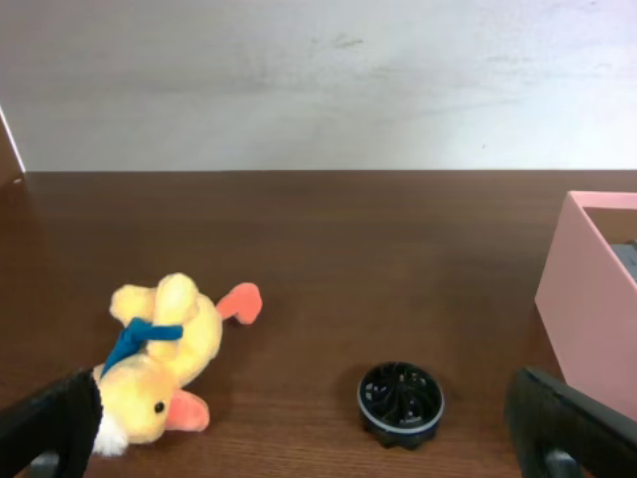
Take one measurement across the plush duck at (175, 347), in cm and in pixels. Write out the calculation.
Real span ≈ 9.6 cm
Opposite edges: (153, 439), (192, 280)
Apparent span = √((192 - 153)² + (439 - 280)²) = 164 px
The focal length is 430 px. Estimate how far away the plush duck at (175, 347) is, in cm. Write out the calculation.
Distance from the camera = focal length × real span / apparent span = 430 × 9.6 / 164 = 25.2 cm
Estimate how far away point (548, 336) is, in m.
0.329
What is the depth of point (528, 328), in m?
0.339
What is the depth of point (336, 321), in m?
0.358
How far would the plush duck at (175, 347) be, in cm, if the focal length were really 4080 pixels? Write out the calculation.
Distance from the camera = focal length × real span / apparent span = 4080 × 9.6 / 164 = 238.8 cm
